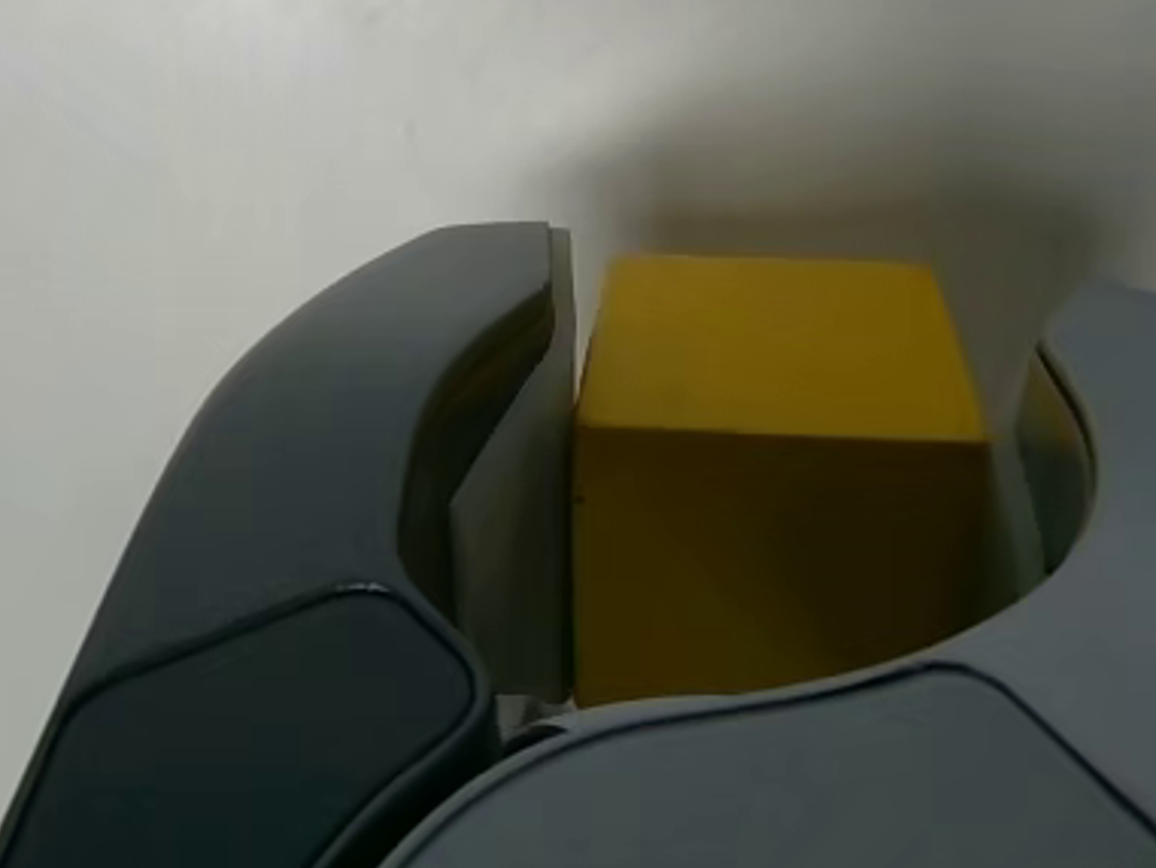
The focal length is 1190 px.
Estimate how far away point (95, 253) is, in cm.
19.2
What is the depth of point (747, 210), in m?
0.176
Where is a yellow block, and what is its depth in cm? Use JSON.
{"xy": [781, 444], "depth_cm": 10.8}
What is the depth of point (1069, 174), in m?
0.168
